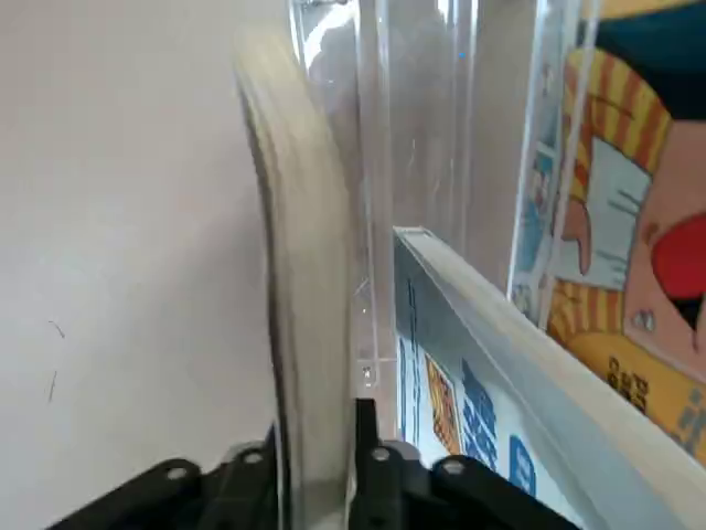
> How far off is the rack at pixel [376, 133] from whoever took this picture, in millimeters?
about 318 mm
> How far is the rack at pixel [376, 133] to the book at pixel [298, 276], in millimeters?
about 241 mm
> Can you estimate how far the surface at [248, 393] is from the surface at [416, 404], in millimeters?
about 223 mm
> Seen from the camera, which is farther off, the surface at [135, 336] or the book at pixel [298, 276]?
the surface at [135, 336]
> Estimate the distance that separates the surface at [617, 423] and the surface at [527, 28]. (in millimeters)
about 268 mm
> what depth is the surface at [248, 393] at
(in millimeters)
about 438 mm
